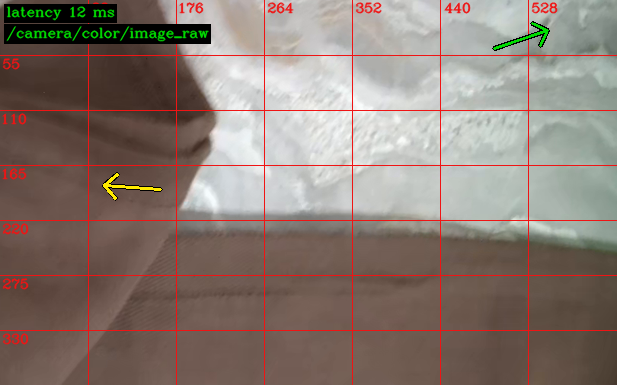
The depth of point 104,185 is 15.3 cm.
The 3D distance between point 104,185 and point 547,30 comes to 17.9 cm.
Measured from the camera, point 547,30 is 23.5 cm away.
